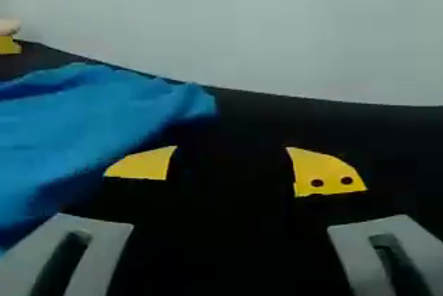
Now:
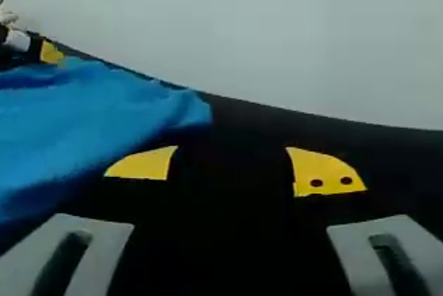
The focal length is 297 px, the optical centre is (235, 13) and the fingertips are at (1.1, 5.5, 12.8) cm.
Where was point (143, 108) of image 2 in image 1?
[147, 105]
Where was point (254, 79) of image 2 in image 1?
[254, 69]
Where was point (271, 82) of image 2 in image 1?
[270, 70]
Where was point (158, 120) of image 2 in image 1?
[162, 115]
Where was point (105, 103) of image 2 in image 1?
[110, 103]
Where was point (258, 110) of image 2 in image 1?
[260, 99]
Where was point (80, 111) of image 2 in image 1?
[85, 114]
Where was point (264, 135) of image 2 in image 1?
[266, 126]
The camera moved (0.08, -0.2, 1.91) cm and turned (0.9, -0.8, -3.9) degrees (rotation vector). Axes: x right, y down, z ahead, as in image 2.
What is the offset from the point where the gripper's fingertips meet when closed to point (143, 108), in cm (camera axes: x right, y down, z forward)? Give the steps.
Match in image 1: (147, 105)
Lens distortion: too large to triangulate
Depth by eye ~ 25.8 cm
Right of the camera ~ -8.5 cm
Down from the camera ~ 8.9 cm
Offset = (right, down, depth) - fingertips = (-8.5, 8.9, 25.8) - (1.1, 5.5, 12.8) = (-9.6, 3.4, 13.0) cm
Between the fingers? no
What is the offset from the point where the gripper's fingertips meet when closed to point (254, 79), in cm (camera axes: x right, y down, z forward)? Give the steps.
Match in image 1: (254, 69)
Lens distortion: small
With the camera's turn undone = (254, 69) rotated by (-0.9, 0.8, 3.9) degrees = (254, 75)
Shift in y = 75 - 79 = -4 px, too small to triangulate
Depth by eye ~ 39.2 cm
Right of the camera ~ 2.6 cm
Down from the camera ~ 8.9 cm
Offset = (right, down, depth) - fingertips = (2.6, 8.9, 39.2) - (1.1, 5.5, 12.8) = (1.5, 3.4, 26.4) cm
Between the fingers? no
